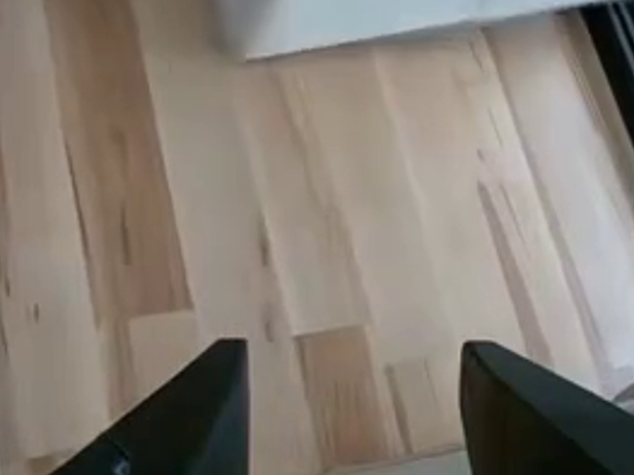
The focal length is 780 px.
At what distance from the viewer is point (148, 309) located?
0.333 meters

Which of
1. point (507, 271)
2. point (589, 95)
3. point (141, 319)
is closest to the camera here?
point (141, 319)

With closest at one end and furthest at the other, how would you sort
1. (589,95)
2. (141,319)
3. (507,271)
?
(141,319)
(507,271)
(589,95)

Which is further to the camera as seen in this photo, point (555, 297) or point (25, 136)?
point (555, 297)

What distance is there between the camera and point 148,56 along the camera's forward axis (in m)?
0.377

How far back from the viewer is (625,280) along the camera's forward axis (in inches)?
18.39

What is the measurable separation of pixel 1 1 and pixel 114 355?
0.565ft

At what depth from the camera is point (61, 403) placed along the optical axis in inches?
11.95

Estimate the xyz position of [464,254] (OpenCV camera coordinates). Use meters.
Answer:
(0.079, 0.009, 0.420)

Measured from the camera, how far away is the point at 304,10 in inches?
14.38

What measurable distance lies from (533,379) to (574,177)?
41.4cm

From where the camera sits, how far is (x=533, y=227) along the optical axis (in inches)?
17.70

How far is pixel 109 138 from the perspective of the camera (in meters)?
0.353

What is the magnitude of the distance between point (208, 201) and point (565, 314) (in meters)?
0.211

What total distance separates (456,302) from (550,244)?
81 millimetres

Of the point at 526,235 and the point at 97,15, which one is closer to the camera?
the point at 97,15

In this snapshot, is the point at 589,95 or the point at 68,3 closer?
the point at 68,3

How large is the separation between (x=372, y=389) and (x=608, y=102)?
0.907 ft

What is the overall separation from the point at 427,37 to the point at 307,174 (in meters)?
0.134

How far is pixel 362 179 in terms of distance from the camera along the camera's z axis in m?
0.408

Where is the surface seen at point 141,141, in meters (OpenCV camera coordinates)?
(-0.082, -0.045, 0.359)

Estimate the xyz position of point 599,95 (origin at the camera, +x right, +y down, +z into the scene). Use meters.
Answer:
(0.185, -0.094, 0.517)

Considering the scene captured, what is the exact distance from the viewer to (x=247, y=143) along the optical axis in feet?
1.260
